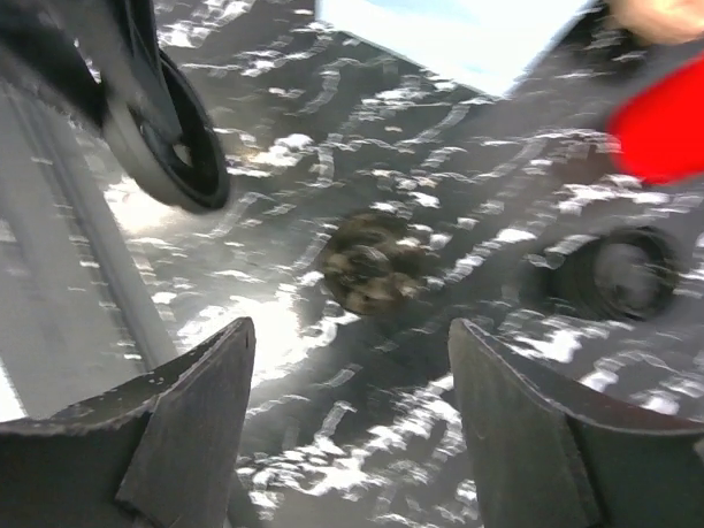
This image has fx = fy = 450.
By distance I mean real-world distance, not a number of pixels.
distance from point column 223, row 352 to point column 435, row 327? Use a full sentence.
The straight-line distance between point column 223, row 352 and point column 435, row 327 is 373 mm.
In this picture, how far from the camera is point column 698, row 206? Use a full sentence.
The distance between the lens and point column 698, row 206 is 499 mm.
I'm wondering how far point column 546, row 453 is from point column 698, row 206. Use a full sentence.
Point column 546, row 453 lies at a distance from point column 698, row 206 of about 564 mm.
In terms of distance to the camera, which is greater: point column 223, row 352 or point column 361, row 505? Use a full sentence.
When point column 223, row 352 and point column 361, row 505 are compared by camera distance, the farther is point column 361, row 505.
